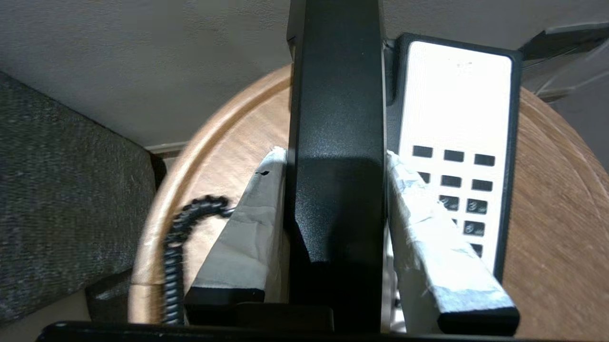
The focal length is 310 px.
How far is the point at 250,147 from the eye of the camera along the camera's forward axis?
260mm

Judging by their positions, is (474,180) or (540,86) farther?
(540,86)

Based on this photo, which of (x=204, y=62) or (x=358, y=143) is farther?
(x=204, y=62)

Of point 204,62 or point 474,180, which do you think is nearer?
point 474,180

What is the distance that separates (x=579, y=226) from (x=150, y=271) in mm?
365

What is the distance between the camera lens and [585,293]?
0.269 metres

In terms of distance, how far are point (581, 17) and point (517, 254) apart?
0.471 m

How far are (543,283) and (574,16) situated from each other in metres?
0.462

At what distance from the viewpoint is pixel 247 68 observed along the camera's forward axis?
0.434 m

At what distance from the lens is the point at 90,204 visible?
0.446 metres

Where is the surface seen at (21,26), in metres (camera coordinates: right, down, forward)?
(-0.248, -0.130, 0.269)

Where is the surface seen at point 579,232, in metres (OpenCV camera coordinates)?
(0.242, 0.051, 0.274)

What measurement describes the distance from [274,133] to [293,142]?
0.167 meters

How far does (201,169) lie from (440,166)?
7.29 inches

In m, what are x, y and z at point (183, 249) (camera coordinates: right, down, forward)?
(-0.096, 0.058, 0.242)

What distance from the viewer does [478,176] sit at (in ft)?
0.680

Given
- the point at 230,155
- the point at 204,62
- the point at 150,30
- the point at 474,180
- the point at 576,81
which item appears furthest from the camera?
the point at 576,81

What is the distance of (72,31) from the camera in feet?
0.942

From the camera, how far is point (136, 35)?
12.33 inches

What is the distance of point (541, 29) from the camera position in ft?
1.658

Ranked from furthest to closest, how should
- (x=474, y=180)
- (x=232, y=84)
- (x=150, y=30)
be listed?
(x=232, y=84) → (x=150, y=30) → (x=474, y=180)

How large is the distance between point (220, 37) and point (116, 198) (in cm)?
34.3

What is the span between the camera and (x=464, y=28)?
0.449 meters
